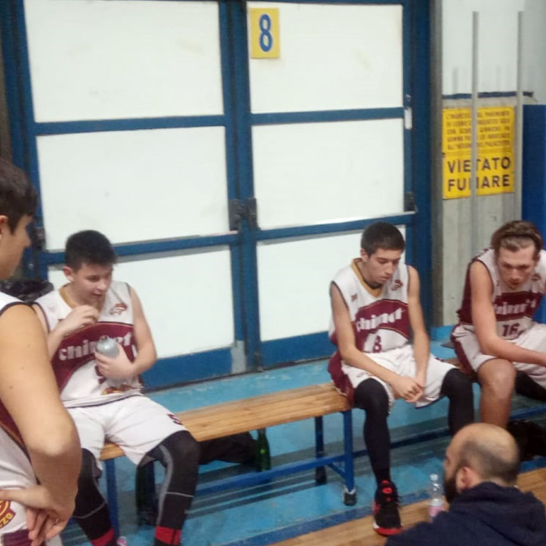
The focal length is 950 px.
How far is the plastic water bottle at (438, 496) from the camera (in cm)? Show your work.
Opposite edges: (433, 473), (432, 519)
Real size ≈ 18.8 cm
Apparent size = √((433 − 432)² + (519 − 473)²) = 46 px
Distance = focal length × real size / apparent size = 950 × 18.8 / 46 = 388.3 cm
